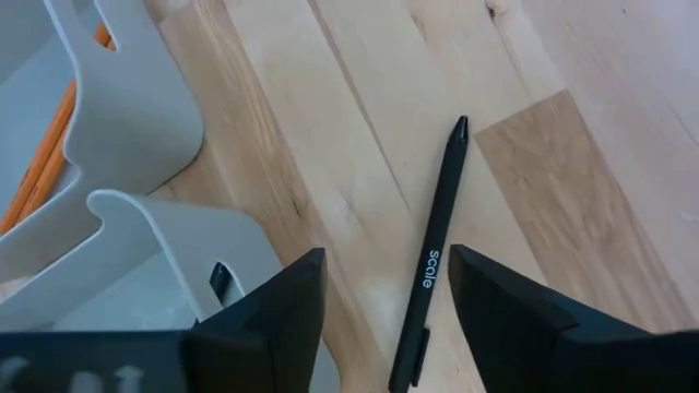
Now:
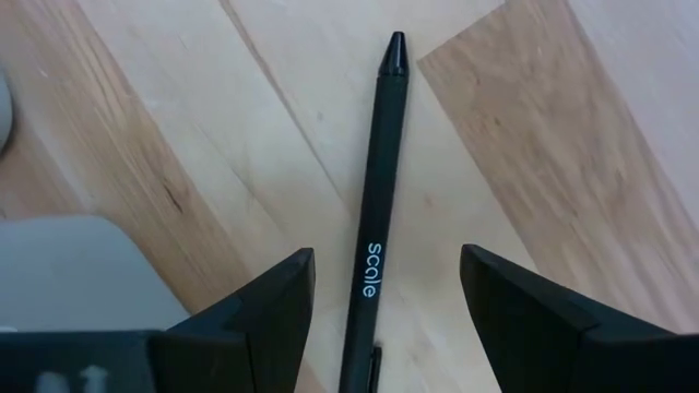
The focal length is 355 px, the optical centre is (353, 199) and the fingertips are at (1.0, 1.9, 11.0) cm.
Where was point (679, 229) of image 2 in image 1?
[652, 266]
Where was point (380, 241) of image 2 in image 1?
[438, 249]
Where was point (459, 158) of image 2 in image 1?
[497, 201]
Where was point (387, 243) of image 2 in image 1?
[443, 251]
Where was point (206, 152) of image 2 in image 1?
[324, 179]
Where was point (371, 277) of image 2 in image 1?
[430, 274]
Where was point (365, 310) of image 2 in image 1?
[421, 298]
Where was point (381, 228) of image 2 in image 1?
[440, 240]
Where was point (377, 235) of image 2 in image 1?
[436, 245]
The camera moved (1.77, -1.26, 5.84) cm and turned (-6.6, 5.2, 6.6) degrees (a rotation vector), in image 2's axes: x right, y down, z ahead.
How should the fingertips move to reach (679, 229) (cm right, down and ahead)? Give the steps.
In image 1: (652, 266)
Lens distortion: small
Corrected for the turn = (652, 266) rotated by (6.6, -5.2, -6.6) degrees = (601, 191)
Disparity in x = 601 − 679 = -78 px
Pixels from centre = 601 − 353 = 248 px
Depth = (focal length × move right − pixels from centre × move ahead) ÷ disparity = (355 × 1.77 − 248 × 5.84) ÷ (-78) = (628.35 − 1448.32) ÷ (-78) = -819.97 ÷ (-78) = 10.5 cm
Right of the camera ≈ 9.8 cm
Down from the camera ≈ 0.9 cm
From the fingertips = (right, down, depth) − fingertips = (9.8, 0.9, 10.5) − (1.0, 1.9, 11.0) = (8.8, -1.0, -0.5) cm
Between the fingers? no
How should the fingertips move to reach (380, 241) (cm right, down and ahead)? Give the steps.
In image 1: (438, 249)
Lens distortion: small
Corrected for the turn = (438, 249) rotated by (6.6, -5.2, -6.6) degrees = (407, 199)
Disparity in y = 199 − 241 = -42 px
Pixels from centre = 199 − 199 = 0 px
Depth = (focal length × move down − pixels from centre × move ahead) ÷ disparity = (355 × (-1.26) − 0 × 5.84) ÷ (-42) = (-447.3 − 0) ÷ (-42) = -447.3 ÷ (-42) = 10.7 cm
Right of the camera = (x − centre x) × depth ÷ focal length = (380 − 353) × 10.7 ÷ 355 = 0.8 cm
Down from the camera = (y − centre y) × depth ÷ focal length = (241 − 199) × 10.7 ÷ 355 = 1.3 cm
From the fingertips = (right, down, depth) − fingertips = (0.8, 1.3, 10.7) − (1.0, 1.9, 11.0) = (-0.2, -0.6, -0.3) cm
Between the fingers? yes
